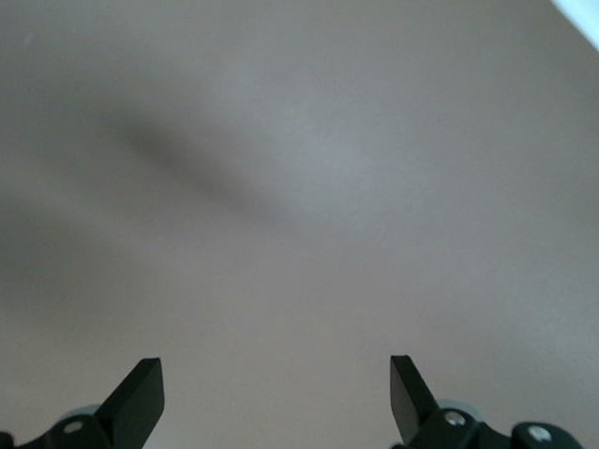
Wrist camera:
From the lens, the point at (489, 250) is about 47 centimeters away.
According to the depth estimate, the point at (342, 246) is 44 centimeters from the camera.
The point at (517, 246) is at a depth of 47 centimeters.
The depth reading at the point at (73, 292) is 42 centimeters.
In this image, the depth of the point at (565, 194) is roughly 46 centimeters.
